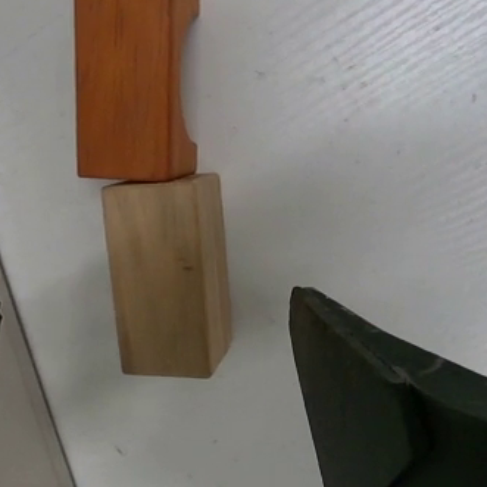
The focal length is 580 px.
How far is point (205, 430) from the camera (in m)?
0.206
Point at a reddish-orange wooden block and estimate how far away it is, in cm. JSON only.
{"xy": [136, 8], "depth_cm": 15.7}
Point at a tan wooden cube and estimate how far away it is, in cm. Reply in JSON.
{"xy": [165, 236], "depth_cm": 16.7}
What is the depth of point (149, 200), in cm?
16.6
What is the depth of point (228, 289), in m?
0.193
